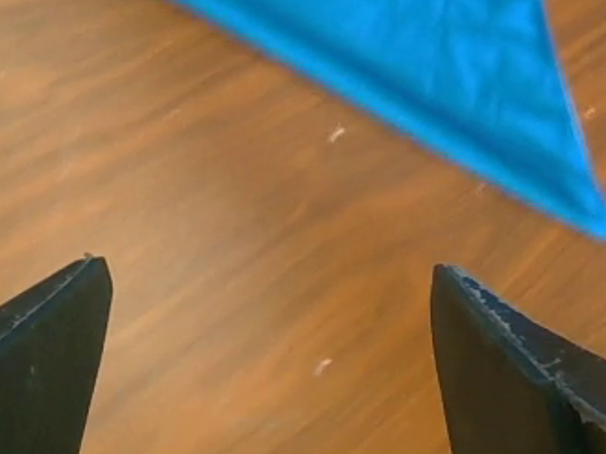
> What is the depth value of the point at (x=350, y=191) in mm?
446 millimetres
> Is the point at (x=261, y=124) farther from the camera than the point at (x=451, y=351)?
yep
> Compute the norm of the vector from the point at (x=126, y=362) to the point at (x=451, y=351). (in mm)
284 millimetres
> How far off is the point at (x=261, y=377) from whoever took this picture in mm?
424 millimetres
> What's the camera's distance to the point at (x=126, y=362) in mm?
384 millimetres
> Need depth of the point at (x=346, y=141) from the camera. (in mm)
442 millimetres
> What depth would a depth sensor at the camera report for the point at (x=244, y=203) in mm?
412 millimetres
